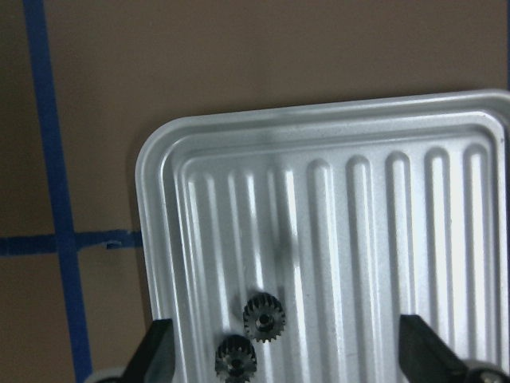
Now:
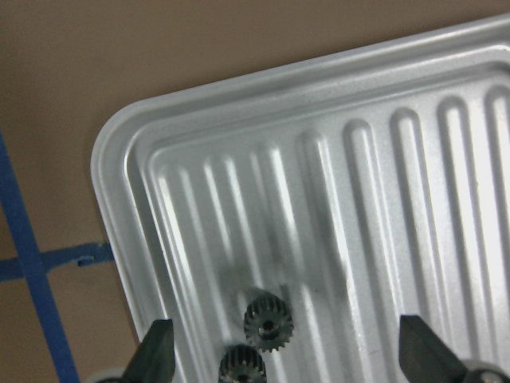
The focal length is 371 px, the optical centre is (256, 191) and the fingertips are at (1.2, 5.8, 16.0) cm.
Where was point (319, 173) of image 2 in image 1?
[323, 195]
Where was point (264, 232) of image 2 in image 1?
[270, 239]
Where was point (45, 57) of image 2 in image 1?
[110, 71]
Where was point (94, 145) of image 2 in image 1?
[141, 148]
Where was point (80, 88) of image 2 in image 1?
[135, 99]
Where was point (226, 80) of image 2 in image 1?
[258, 111]
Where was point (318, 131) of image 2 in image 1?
[326, 160]
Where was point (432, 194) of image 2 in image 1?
[413, 225]
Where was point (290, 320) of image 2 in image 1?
[284, 317]
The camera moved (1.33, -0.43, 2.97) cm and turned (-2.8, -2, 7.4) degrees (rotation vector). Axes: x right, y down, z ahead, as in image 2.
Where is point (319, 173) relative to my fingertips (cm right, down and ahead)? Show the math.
In image 1: (323, 195)
Lens distortion: small
Without the rotation = (323, 195) rotated by (2.8, 2, -7.4) degrees = (335, 167)
Parallax in x = 335 - 319 = 16 px
Pixels from centre = 335 - 256 = 79 px
Depth = (focal length × move right - pixels from centre × move ahead) / parallax = (371 × 1.33 - 79 × 2.97) / 16 = (493.43 - 234.63) / 16 = 258.8 / 16 = 16.2 cm
Right of the camera = (x - centre x) × depth / focal length = (319 - 256) × 16.2 / 371 = 2.8 cm
Down from the camera = (y - centre y) × depth / focal length = (173 - 191) × 16.2 / 371 = -0.8 cm
Offset = (right, down, depth) - fingertips = (2.8, -0.8, 16.2) - (1.2, 5.8, 16.0) = (1.6, -6.6, 0.2) cm
Between the fingers? no
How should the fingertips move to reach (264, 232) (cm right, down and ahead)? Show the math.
In image 1: (270, 239)
Lens distortion: small
Without the rotation = (270, 239) rotated by (2.8, 2, -7.4) degrees = (288, 218)
Parallax in x = 288 - 264 = 24 px
Pixels from centre = 288 - 256 = 32 px
Depth = (focal length × move right - pixels from centre × move ahead) / parallax = (371 × 1.33 - 32 × 2.97) / 24 = (493.43 - 95.04) / 24 = 398.39 / 24 = 16.6 cm
Right of the camera = (x - centre x) × depth / focal length = (264 - 256) × 16.6 / 371 = 0.4 cm
Down from the camera = (y - centre y) × depth / focal length = (232 - 191) × 16.6 / 371 = 1.8 cm
Offset = (right, down, depth) - fingertips = (0.4, 1.8, 16.6) - (1.2, 5.8, 16.0) = (-0.8, -4.0, 0.6) cm
Between the fingers? no
